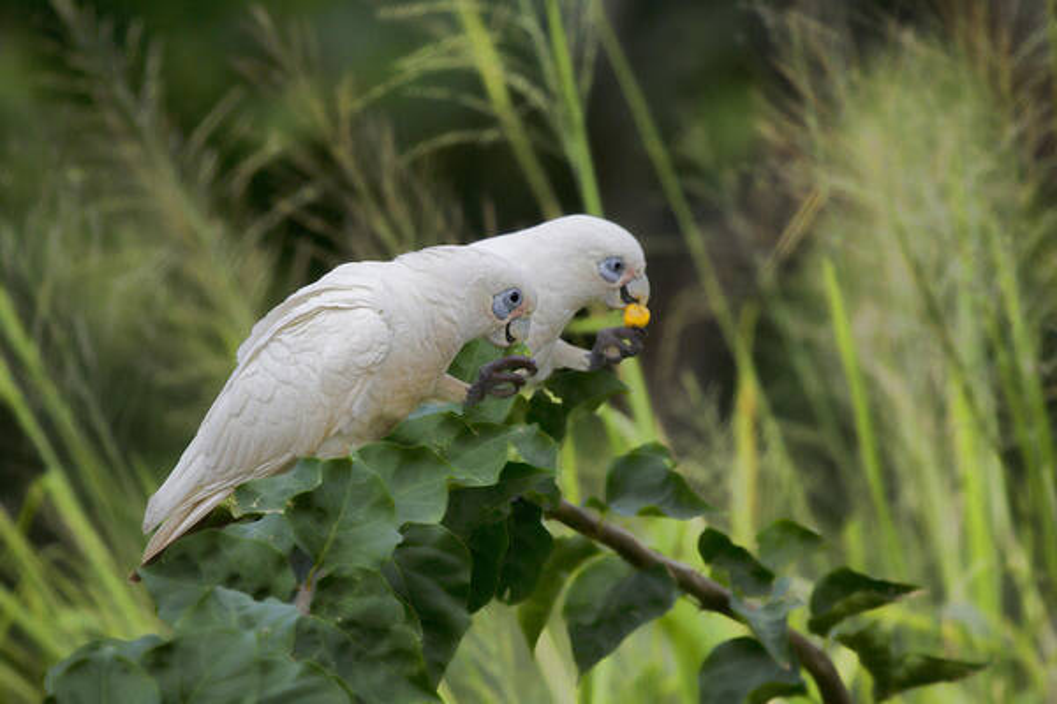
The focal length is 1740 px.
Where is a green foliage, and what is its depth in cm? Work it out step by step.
Location: (613, 606)
Edge pixels: (569, 639), (663, 567)
Size in the image = √((663 − 569)² + (639 − 567)²) = 118 px
True size ≈ 9.2 cm
Depth = focal length × true size ÷ size in the image = 1740 × 9.2 ÷ 118 = 135.7 cm
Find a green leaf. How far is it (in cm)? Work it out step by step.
Location: (434, 590)
Edge pixels: (423, 527), (439, 680)
Size in the image = √((439 − 423)² + (680 − 527)²) = 154 px
True size ≈ 10.6 cm
Depth = focal length × true size ÷ size in the image = 1740 × 10.6 ÷ 154 = 119.8 cm
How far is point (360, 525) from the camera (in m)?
1.137
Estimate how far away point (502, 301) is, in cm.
128.7
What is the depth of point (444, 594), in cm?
119.4
